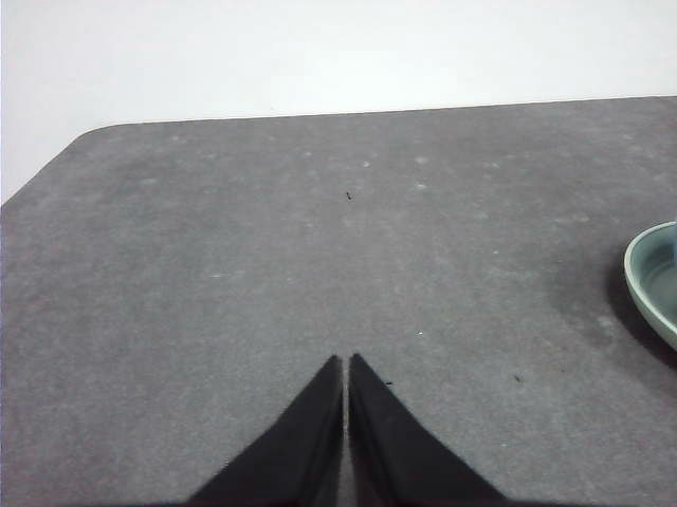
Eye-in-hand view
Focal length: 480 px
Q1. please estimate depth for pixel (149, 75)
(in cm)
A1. approx. 65.1 cm

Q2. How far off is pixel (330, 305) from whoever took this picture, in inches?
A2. approx. 13.1 in

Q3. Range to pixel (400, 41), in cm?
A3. approx. 66.0 cm

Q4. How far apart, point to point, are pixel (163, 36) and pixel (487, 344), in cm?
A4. approx. 57.4 cm

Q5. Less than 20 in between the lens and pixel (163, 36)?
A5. no

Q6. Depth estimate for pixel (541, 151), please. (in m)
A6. approx. 0.566 m

